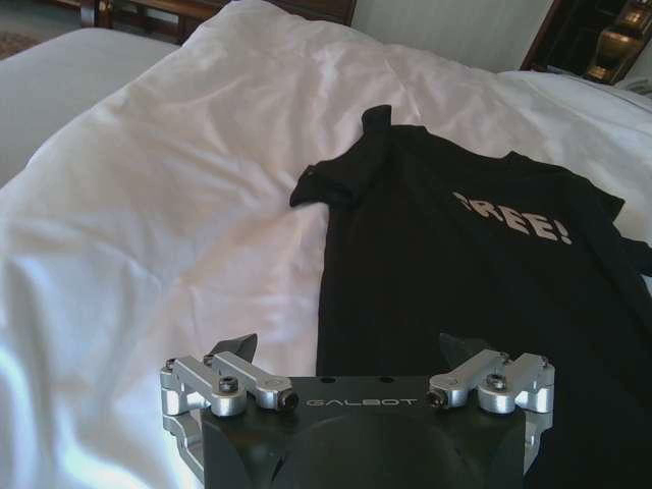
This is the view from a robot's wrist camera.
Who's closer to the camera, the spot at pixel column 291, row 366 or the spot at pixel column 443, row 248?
spot at pixel column 291, row 366

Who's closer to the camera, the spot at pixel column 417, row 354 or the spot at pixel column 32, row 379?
spot at pixel column 32, row 379

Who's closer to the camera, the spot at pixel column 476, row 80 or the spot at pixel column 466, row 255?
spot at pixel column 466, row 255

